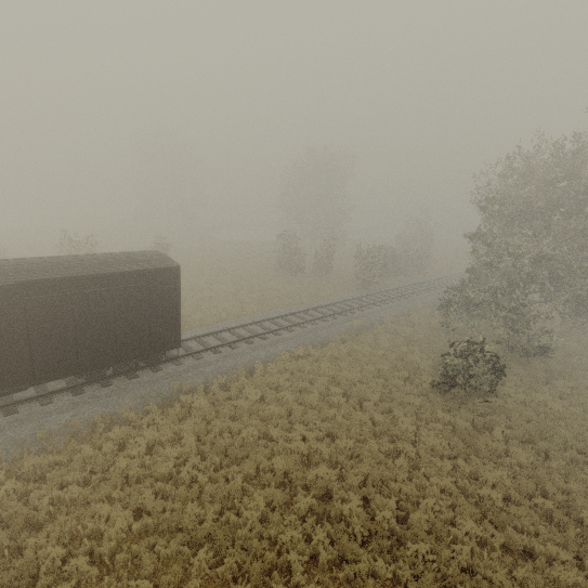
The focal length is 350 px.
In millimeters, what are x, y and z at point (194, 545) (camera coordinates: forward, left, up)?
(8595, 2493, -6220)

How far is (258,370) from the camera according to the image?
16.3 meters

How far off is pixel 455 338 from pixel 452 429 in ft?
34.0

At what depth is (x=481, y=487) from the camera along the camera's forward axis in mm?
11419

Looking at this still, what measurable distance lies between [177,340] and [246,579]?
29.7ft

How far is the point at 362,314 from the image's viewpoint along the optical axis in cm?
2511

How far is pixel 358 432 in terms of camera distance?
13.4 meters

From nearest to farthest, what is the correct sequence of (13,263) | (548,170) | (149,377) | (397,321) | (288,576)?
1. (288,576)
2. (13,263)
3. (149,377)
4. (548,170)
5. (397,321)

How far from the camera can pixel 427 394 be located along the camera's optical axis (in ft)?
53.8

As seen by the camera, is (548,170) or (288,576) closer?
(288,576)

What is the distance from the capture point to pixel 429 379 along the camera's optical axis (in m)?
17.0

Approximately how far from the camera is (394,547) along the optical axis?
29.8ft

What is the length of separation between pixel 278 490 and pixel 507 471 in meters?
7.48

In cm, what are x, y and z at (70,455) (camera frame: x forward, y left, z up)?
(1074, 711, -512)

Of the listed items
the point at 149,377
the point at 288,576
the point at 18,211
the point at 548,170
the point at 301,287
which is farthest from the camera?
the point at 18,211

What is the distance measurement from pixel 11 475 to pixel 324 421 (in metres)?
10.3

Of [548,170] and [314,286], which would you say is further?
[314,286]

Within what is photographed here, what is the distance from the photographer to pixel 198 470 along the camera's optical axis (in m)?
11.0

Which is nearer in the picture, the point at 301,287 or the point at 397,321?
the point at 397,321

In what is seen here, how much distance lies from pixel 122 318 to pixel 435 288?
29522 millimetres
